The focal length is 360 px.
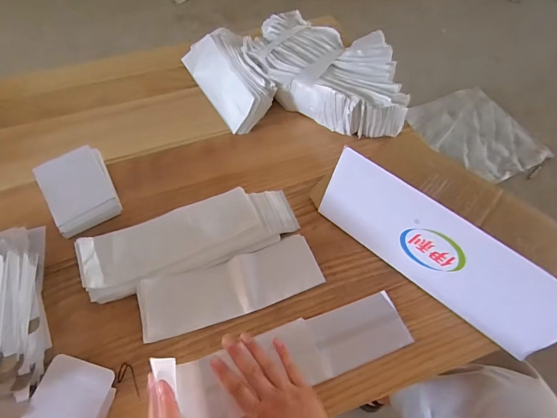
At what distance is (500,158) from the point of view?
4.186 ft

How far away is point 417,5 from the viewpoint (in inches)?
75.30

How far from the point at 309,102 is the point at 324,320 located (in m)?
0.364

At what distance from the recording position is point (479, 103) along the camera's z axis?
1.446 meters

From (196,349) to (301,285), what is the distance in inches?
6.54

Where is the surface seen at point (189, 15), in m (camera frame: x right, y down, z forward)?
(-0.435, -0.950, 1.741)

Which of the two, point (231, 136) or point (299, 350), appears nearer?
point (299, 350)

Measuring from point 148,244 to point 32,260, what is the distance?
15.5 cm

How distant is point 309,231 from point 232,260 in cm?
12.7

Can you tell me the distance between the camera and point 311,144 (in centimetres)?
66.3

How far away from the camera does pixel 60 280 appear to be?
0.522 metres

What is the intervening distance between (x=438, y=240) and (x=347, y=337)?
6.89 inches

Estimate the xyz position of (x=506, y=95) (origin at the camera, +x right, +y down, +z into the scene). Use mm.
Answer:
(1081, -539, 1673)

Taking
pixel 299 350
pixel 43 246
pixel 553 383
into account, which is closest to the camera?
pixel 299 350

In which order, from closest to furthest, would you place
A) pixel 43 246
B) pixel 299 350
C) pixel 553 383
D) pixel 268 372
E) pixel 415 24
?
pixel 268 372 → pixel 299 350 → pixel 43 246 → pixel 553 383 → pixel 415 24

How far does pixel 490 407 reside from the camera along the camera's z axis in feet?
1.408

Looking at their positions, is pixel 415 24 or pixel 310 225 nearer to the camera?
pixel 310 225

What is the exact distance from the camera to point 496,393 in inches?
17.23

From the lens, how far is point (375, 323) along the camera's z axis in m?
0.481

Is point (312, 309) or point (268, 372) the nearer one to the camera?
point (268, 372)

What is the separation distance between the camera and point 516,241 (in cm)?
55.4

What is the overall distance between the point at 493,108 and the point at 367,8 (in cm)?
88.5

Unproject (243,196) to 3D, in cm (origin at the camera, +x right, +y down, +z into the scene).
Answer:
(-5.5, -1.9, 55.4)
